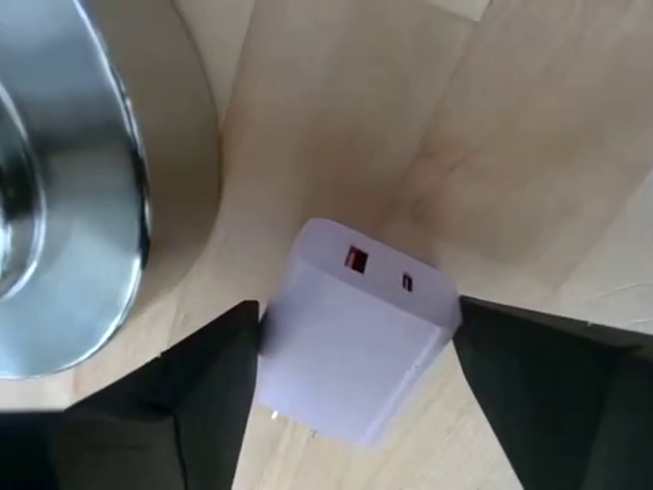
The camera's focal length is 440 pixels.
Gripper-frame vertical error to the white adapter?
Answer:
up by 7 mm
Say the depth of the white adapter.
Options: 97 mm | 168 mm | 32 mm | 56 mm
Answer:
97 mm
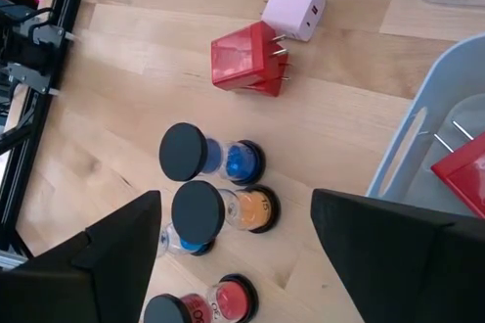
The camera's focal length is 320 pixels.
Gripper-frame vertical error to the red-sand timer at 226,308?
Options: up by 180 mm | down by 180 mm
Answer:
down by 180 mm
Say the depth of the red-sand timer at 226,308.
Options: 186 mm | 289 mm
Answer:
289 mm
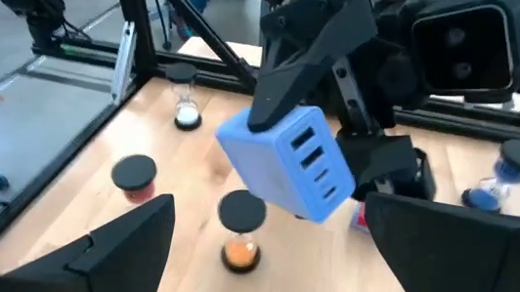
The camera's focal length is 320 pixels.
Gripper-frame vertical error to the blue charger block?
Answer:
up by 9 mm
Say the depth of the blue charger block.
Options: 83 mm | 193 mm | 127 mm
Answer:
127 mm
